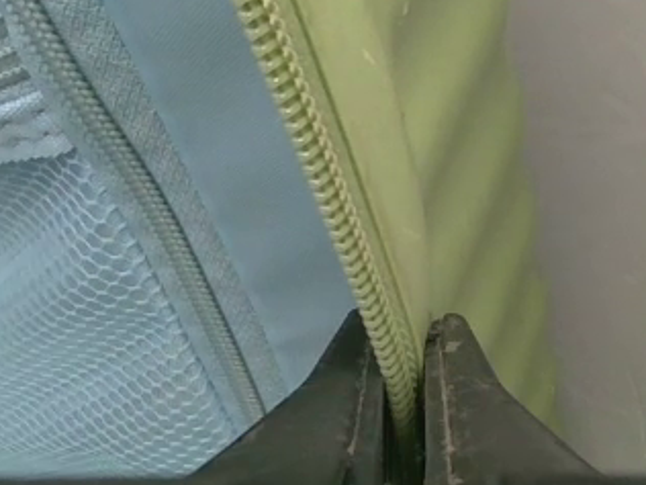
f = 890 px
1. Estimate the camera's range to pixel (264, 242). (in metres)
0.155 metres
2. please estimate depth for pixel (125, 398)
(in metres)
0.185 metres
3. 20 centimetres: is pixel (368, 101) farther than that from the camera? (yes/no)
no
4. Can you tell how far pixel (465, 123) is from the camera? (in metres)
0.147 metres
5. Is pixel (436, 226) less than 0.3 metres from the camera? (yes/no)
yes
